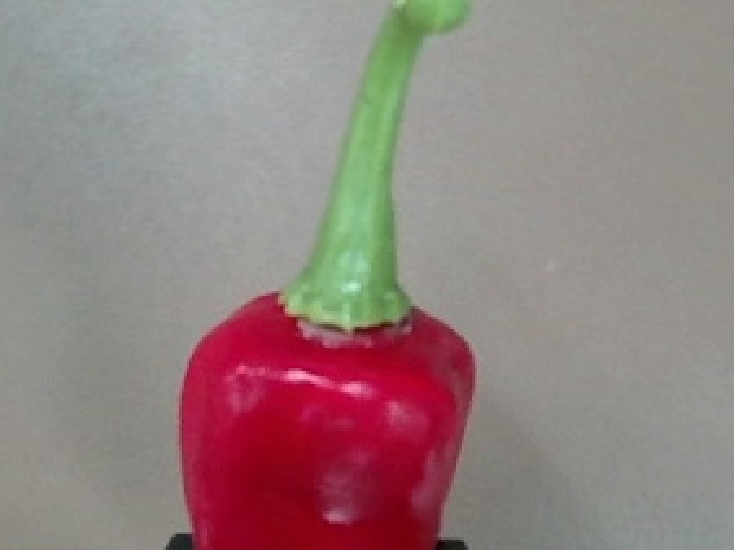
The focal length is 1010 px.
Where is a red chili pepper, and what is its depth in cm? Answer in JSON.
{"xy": [328, 393], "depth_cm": 13.2}
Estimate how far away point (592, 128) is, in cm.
31.5
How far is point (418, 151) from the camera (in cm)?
31.3
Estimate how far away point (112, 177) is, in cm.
31.2
